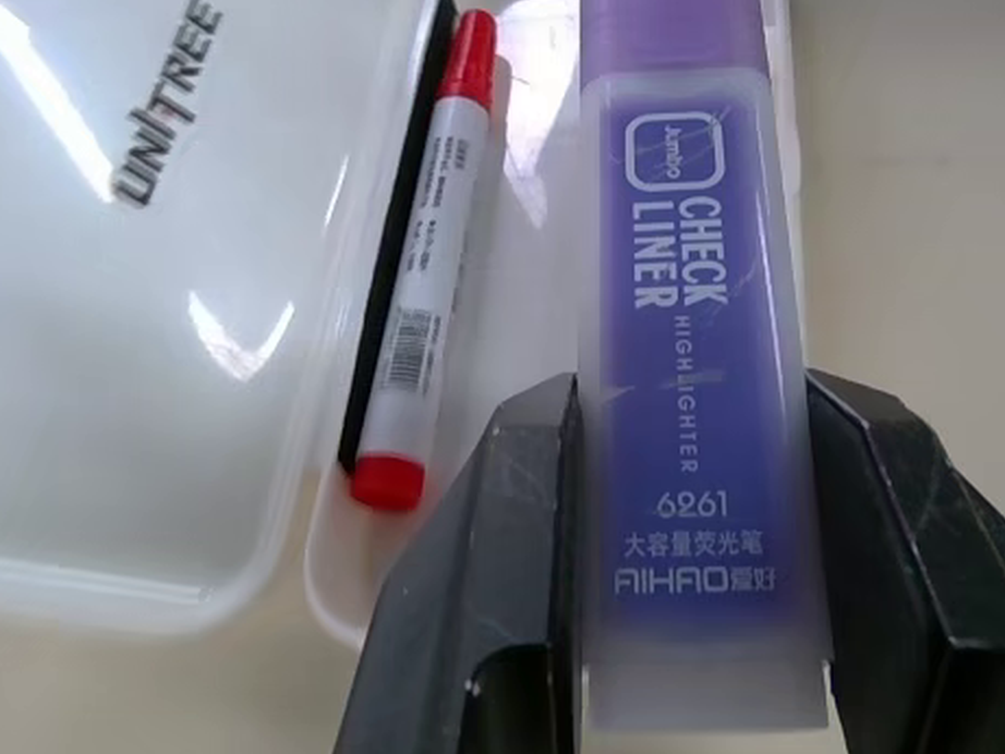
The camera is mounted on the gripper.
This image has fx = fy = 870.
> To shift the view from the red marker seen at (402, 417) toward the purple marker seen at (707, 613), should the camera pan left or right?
Right
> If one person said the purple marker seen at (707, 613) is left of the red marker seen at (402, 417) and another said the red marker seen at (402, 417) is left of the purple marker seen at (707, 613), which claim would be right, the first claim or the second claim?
The second claim
